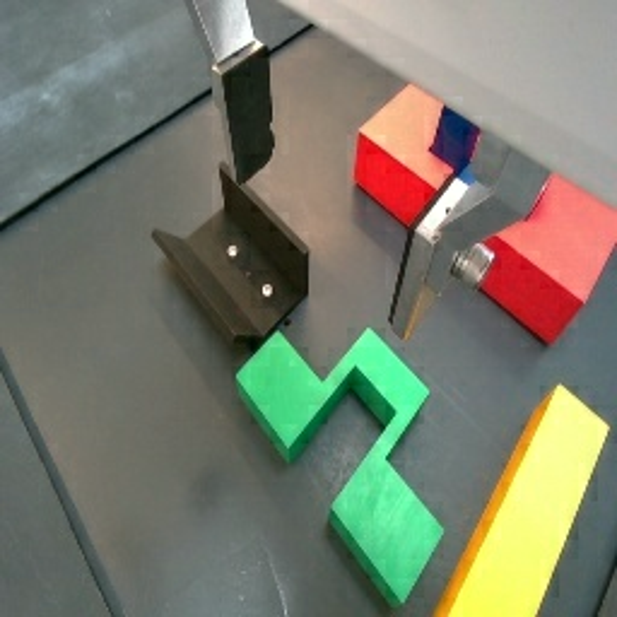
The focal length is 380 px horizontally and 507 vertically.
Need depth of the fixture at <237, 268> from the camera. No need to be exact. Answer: About 0.37 m.
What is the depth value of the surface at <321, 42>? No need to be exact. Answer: About 0.57 m.
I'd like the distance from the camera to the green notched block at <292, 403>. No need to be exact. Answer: About 0.28 m.
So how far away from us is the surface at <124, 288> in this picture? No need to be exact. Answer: About 0.37 m.
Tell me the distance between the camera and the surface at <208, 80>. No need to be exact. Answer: About 0.50 m.
